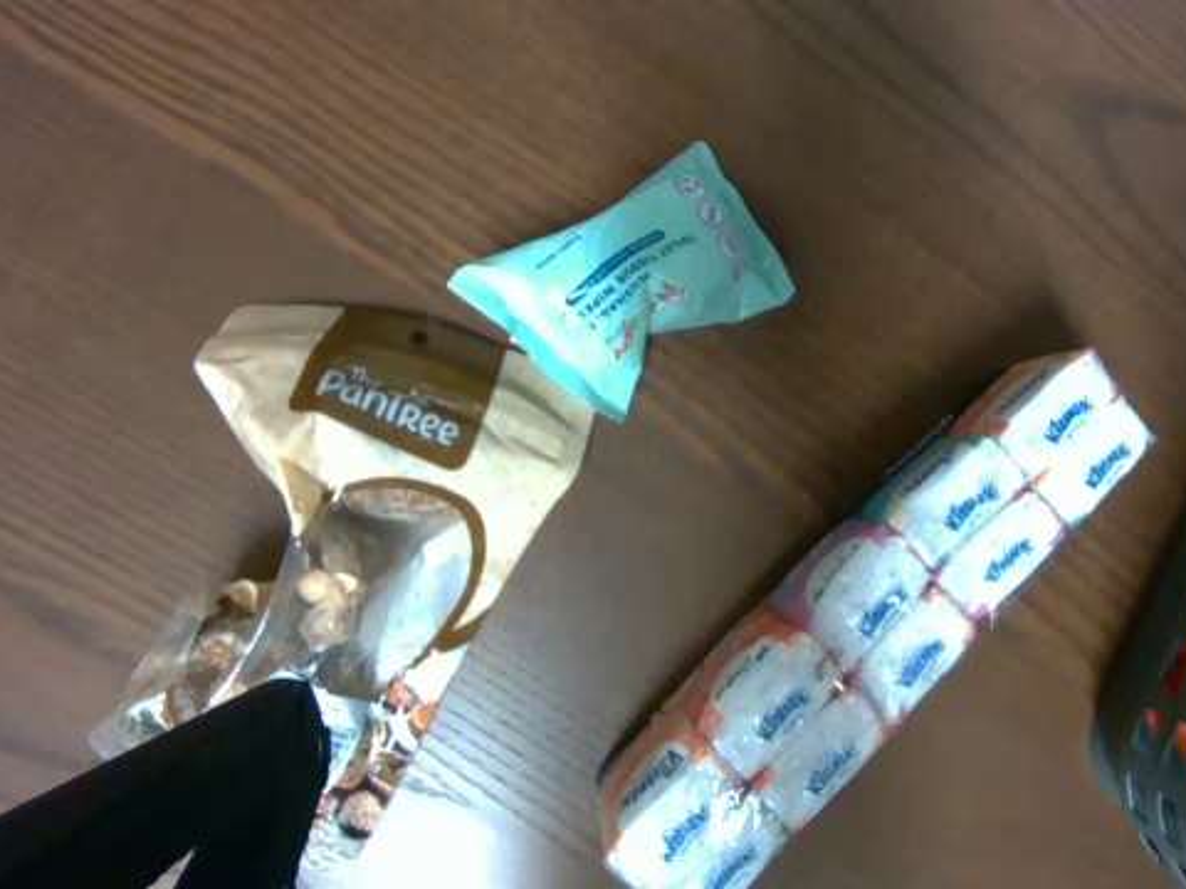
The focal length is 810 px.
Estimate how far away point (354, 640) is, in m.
0.311
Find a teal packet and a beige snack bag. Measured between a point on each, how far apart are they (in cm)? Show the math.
Teal packet: pixel (663, 267), depth: about 32.6 cm
Beige snack bag: pixel (411, 433), depth: about 31.0 cm
Gap across the image: about 11.8 cm
Depth gap = 32.6 - 31.0 = 1.6 cm
Straight-line distance = sqrt(gap across the image^2 + depth gap^2) = sqrt(11.8^2 + 1.6^2) = 11.9 cm
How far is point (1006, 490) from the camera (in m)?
0.316
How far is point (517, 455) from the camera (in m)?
0.332
